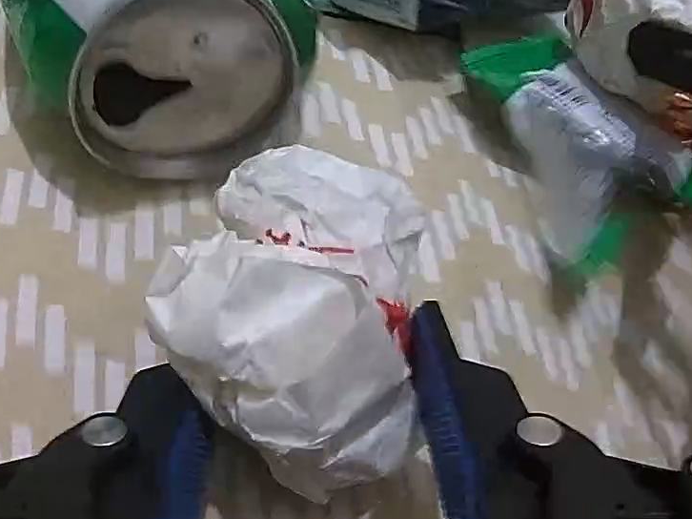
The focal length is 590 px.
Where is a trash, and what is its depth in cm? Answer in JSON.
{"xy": [282, 314], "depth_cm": 8.9}
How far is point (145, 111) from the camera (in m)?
0.132
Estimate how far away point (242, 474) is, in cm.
11.9
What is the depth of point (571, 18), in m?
0.196
